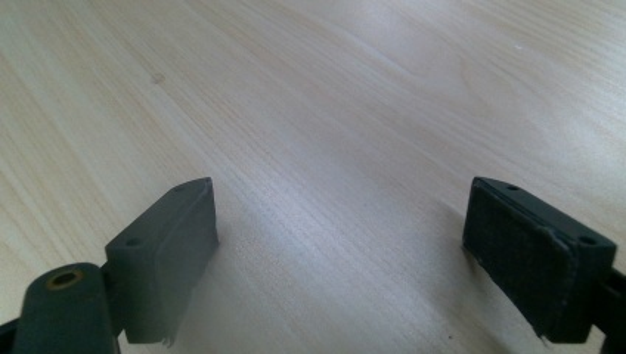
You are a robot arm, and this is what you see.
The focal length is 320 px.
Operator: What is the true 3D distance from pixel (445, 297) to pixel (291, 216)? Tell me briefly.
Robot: Best guess: 0.053 meters.
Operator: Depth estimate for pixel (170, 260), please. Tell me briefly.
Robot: About 0.065 meters from the camera.
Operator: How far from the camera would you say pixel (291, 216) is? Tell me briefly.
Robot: The depth is 0.108 meters.
